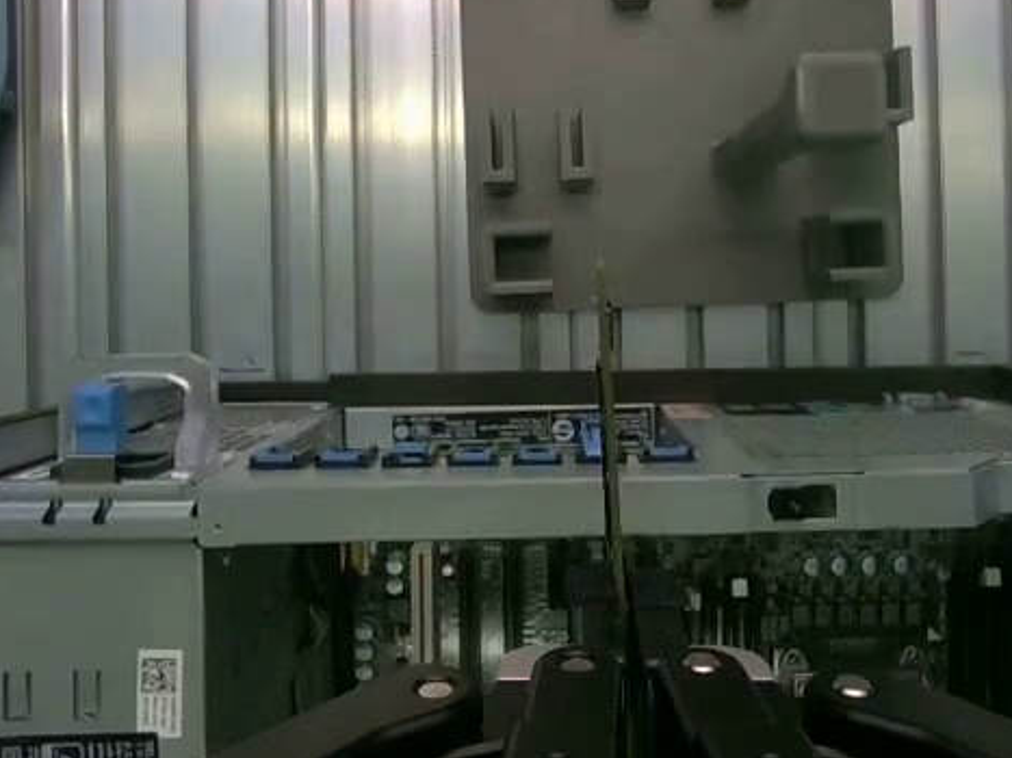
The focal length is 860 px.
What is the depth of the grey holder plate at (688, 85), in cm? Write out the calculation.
True span ≈ 20.1 cm
Opposite edges: (463, 83), (909, 67)
Apparent span = √((909 - 463)² + (83 - 67)²) = 446 px
Distance from the camera = focal length · true span / apparent span = 860 · 20.1 / 446 = 38.8 cm
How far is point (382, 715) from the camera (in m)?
0.10
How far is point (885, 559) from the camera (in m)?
0.39
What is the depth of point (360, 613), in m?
0.39
